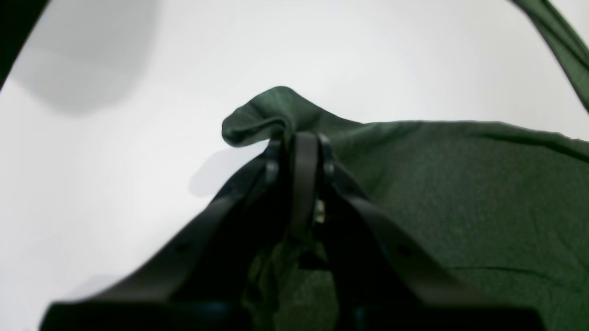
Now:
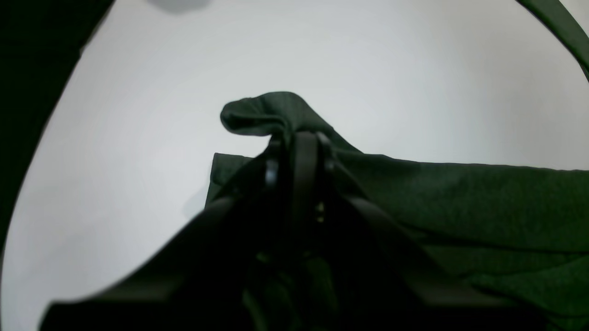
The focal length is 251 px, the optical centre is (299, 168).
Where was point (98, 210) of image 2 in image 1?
out of view
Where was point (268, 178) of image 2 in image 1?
on the gripper
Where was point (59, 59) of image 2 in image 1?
out of view
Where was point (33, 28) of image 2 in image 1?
out of view
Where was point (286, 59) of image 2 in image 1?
hidden
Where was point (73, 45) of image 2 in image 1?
out of view
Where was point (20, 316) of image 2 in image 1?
out of view
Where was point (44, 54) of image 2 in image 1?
out of view
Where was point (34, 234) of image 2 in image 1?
out of view
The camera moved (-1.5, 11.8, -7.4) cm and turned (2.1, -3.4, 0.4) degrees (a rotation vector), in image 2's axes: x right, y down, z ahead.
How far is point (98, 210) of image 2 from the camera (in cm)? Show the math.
In image 1: out of view, so can't triangulate
Estimated depth ≈ 16.6 cm
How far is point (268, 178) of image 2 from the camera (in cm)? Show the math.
In image 1: it moves with the camera, so can't triangulate
Estimated depth ≈ 9.3 cm
